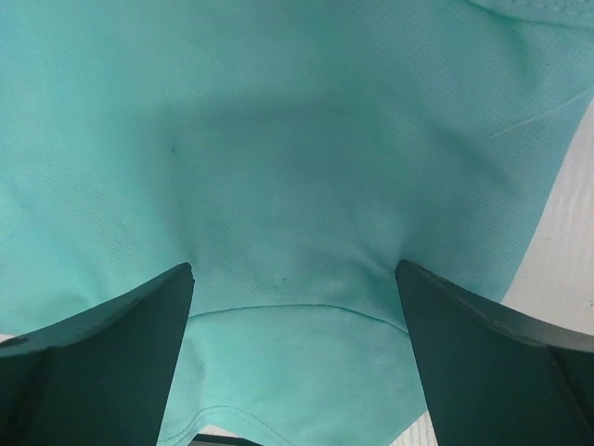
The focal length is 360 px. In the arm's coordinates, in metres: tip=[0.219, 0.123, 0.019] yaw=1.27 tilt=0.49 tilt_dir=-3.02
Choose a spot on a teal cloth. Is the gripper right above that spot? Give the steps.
Teal cloth: pixel (290, 148)
Going straight down, the gripper lands at: (301, 264)
Offset right in the image ≈ -0.005 m
Offset up in the image ≈ 0.049 m
Image right, in the arm's axes = (cos(yaw), sin(yaw)) = (cos(1.27), sin(1.27)) = (0.296, 0.955)
Image up, in the arm's axes = (-sin(yaw), cos(yaw)) = (-0.955, 0.296)
Move = offset right * image right + offset up * image up = -0.005 * (0.296, 0.955) + 0.049 * (-0.955, 0.296) = (-0.048, 0.010) m
Target = tip + move = (0.219, 0.123) + (-0.048, 0.010) = (0.171, 0.133) m
Length of the move = sqrt((-0.048)^2 + 0.010^2) = 0.049 m
Lined up (within 0.02 m)? 0.049 >= 0.02, so no
